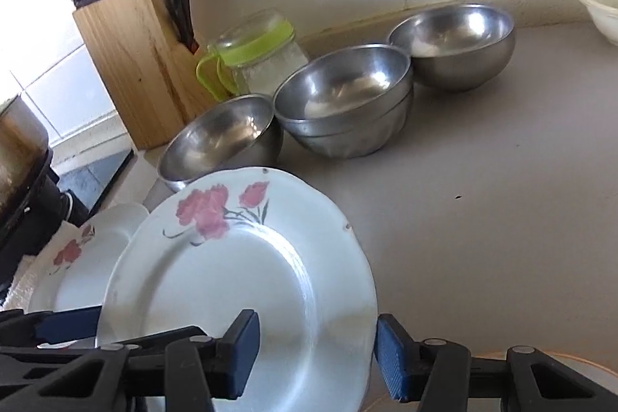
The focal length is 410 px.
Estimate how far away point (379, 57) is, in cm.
32.1
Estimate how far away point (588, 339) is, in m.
0.164
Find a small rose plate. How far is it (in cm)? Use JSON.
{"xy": [248, 237], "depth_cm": 19.4}
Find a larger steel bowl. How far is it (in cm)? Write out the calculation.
Position in the image: (344, 90)
Opposite edges: (277, 117), (410, 63)
Span in pixels = sqrt((410 - 277)^2 + (117 - 63)^2) = 144 px
Real span ≈ 11.4 cm
Depth = focal length * real span / span in pixels = 410 * 11.4 / 144 = 32.5 cm
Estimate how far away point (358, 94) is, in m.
0.333
